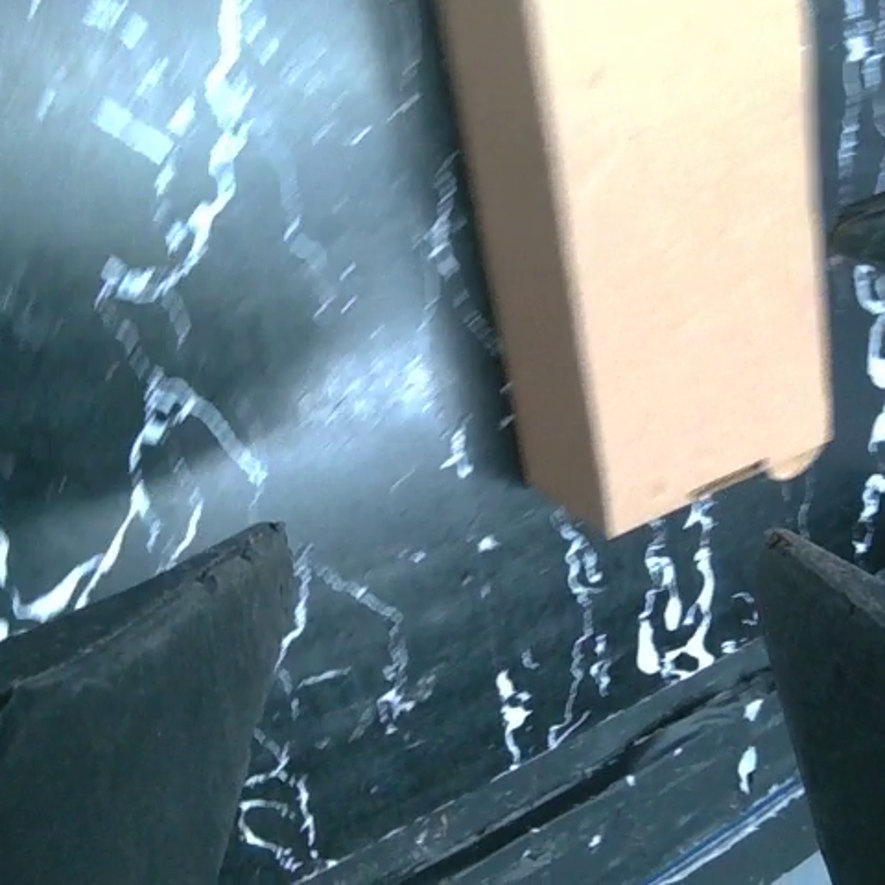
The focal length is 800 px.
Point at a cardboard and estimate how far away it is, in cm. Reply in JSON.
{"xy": [631, 100], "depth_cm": 20.3}
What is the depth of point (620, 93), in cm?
20.0
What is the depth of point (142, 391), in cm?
20.8
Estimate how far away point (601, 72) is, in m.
0.20
